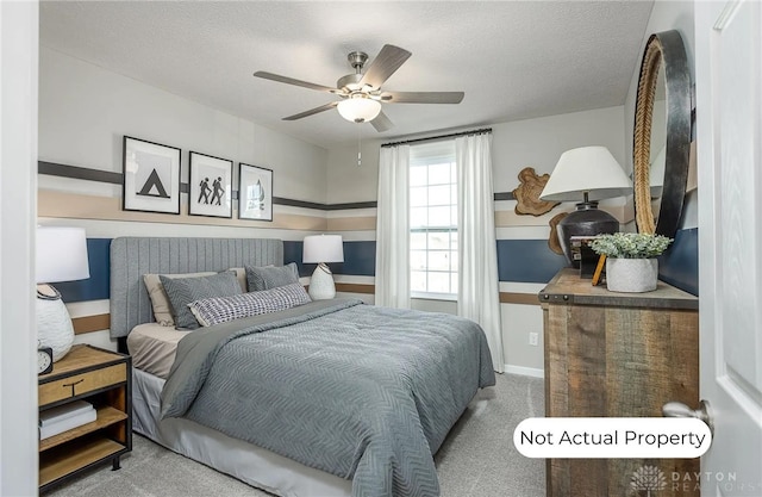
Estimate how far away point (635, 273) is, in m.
1.26
